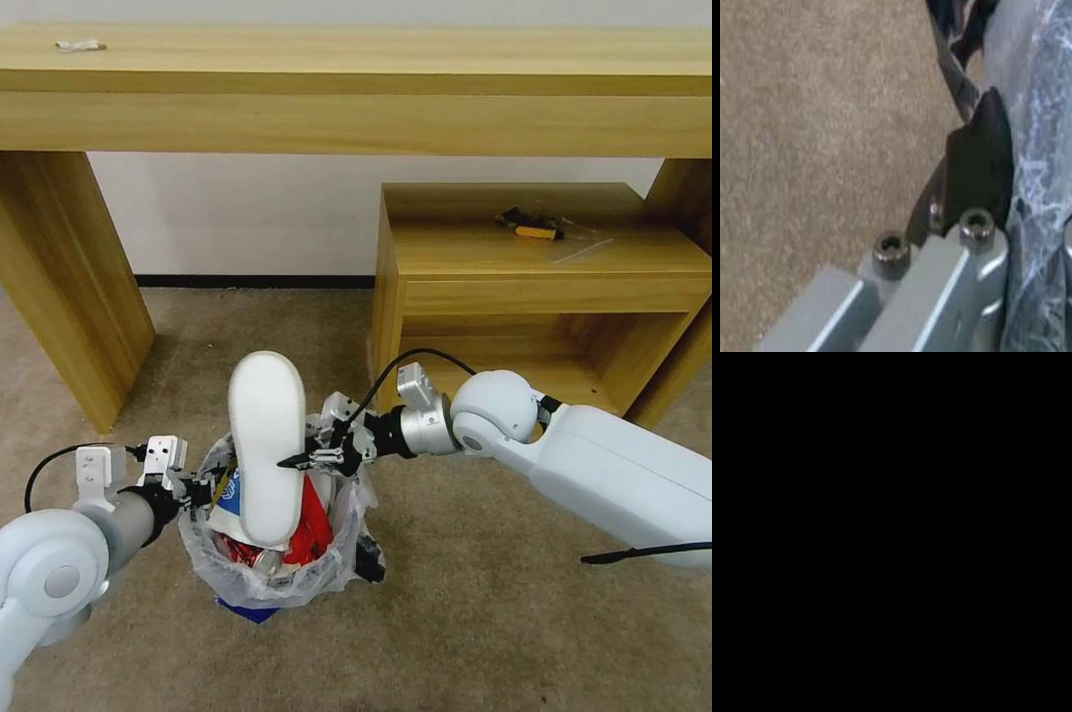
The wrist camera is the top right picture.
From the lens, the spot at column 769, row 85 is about 0.486 m away.
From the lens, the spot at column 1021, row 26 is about 0.104 m away.
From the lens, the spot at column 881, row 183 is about 0.470 m away.
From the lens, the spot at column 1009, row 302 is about 0.095 m away.
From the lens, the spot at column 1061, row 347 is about 0.092 m away.
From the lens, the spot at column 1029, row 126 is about 0.091 m away.
